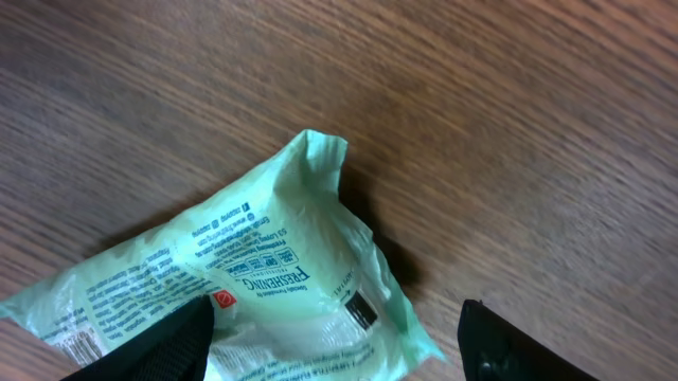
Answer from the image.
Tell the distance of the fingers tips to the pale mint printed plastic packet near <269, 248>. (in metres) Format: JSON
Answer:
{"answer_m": 0.033}
